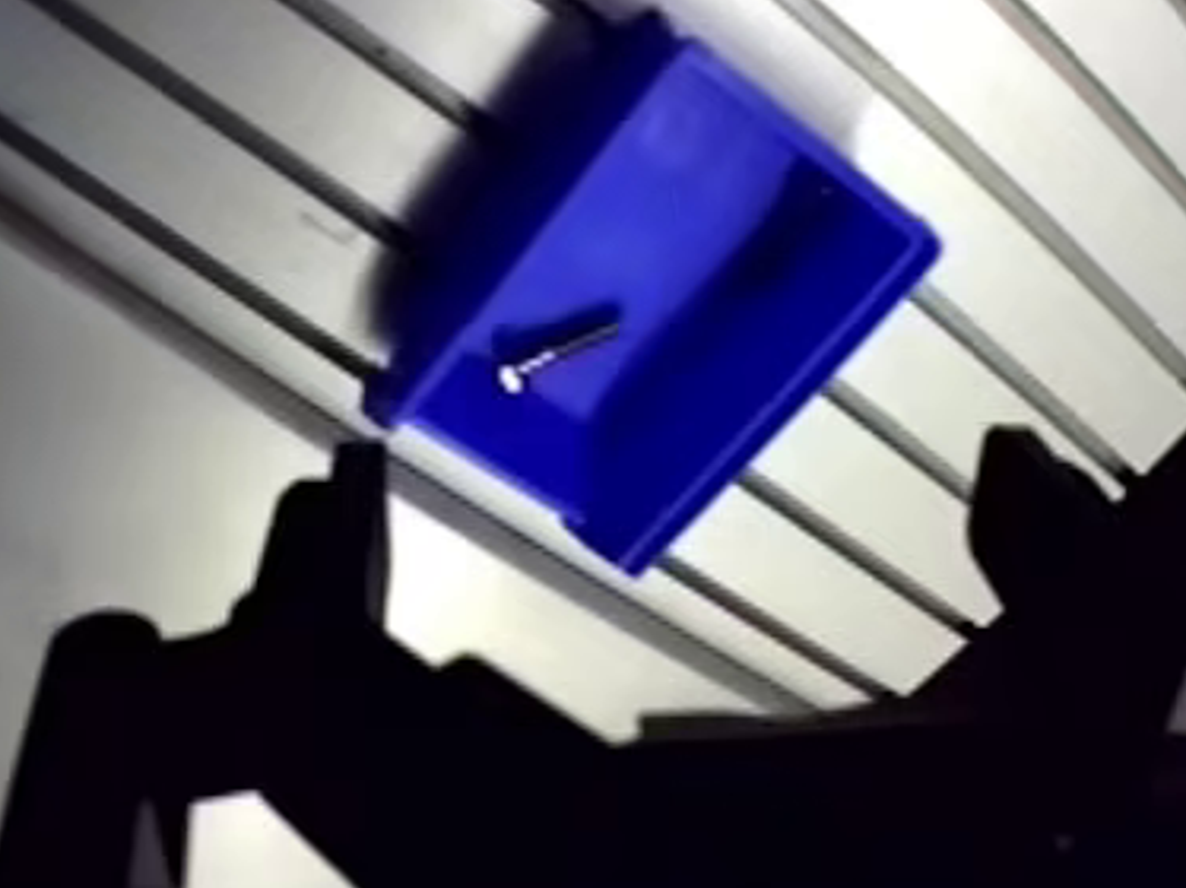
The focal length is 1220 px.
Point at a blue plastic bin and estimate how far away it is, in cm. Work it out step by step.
Pixel: (515, 474)
Edges: (479, 183), (782, 429)
Span in the image = √((782 − 479)² + (429 − 183)²) = 390 px
Real span ≈ 13.2 cm
Depth = focal length × real span / span in the image = 1220 × 13.2 / 390 = 41.3 cm
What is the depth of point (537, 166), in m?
0.387
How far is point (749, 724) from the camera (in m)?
0.510
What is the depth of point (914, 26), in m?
0.383
